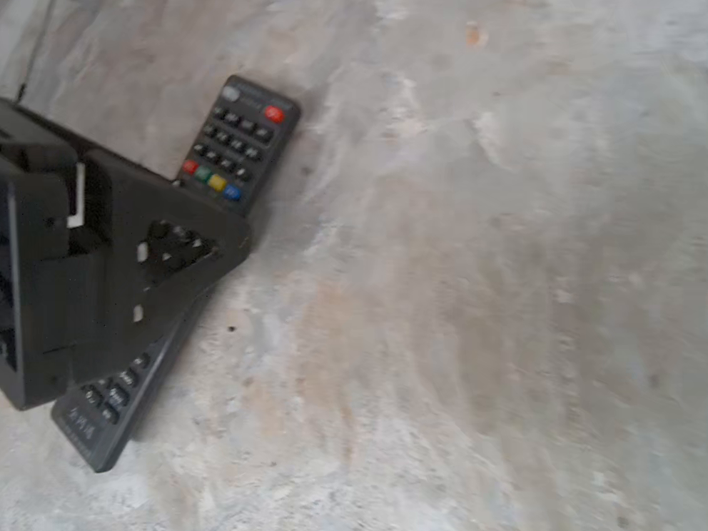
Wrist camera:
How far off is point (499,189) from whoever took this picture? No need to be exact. 193 mm.
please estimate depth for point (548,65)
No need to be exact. 197 mm.
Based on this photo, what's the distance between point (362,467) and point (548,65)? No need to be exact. 166 mm.
